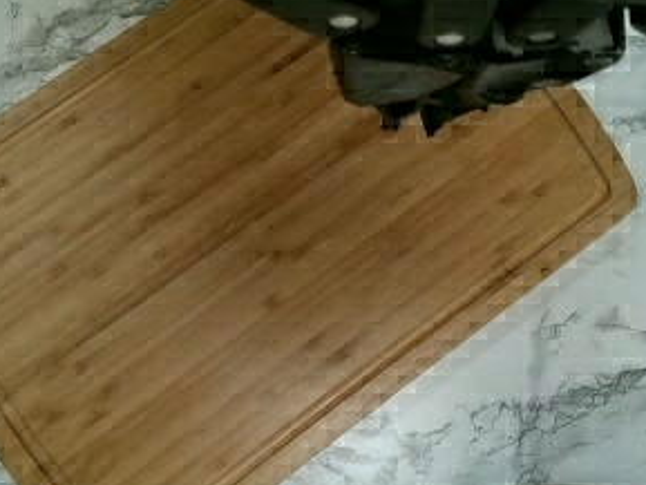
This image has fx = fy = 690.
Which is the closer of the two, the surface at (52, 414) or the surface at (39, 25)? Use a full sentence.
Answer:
Between the surface at (52, 414) and the surface at (39, 25), the lens is nearest to the surface at (52, 414).
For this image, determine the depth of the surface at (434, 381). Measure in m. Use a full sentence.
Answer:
The surface at (434, 381) is at a depth of 0.422 m.
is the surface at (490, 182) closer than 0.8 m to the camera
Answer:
Yes.
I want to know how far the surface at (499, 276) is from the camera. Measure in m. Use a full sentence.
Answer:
The distance from the camera to the surface at (499, 276) is 0.429 m.
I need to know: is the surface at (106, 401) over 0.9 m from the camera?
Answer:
No.
